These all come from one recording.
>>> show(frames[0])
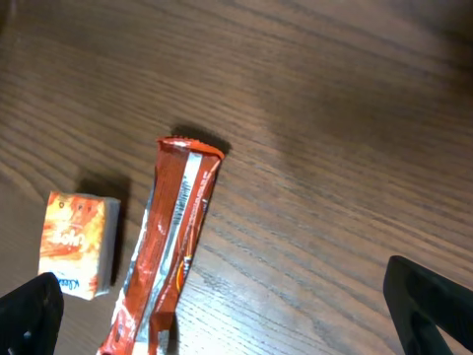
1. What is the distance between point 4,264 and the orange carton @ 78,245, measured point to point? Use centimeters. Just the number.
11.3
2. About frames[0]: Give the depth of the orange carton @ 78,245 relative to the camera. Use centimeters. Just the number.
22.3
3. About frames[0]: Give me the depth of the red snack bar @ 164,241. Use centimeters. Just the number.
21.5
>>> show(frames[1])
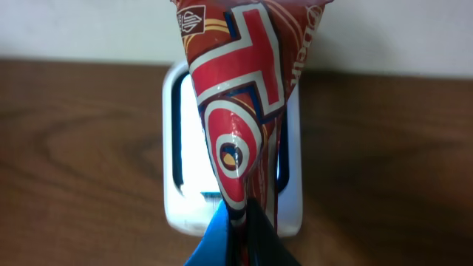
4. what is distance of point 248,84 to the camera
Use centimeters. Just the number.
8.0
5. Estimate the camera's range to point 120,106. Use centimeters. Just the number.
26.0
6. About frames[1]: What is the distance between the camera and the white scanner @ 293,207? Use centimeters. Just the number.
14.1
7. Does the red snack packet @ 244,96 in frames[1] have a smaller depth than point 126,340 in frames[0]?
yes
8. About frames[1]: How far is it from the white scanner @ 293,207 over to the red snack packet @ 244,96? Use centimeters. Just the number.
8.9
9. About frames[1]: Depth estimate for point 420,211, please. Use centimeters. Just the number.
19.0
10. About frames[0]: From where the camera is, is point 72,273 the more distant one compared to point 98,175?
no
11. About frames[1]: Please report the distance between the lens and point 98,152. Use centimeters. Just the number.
24.2
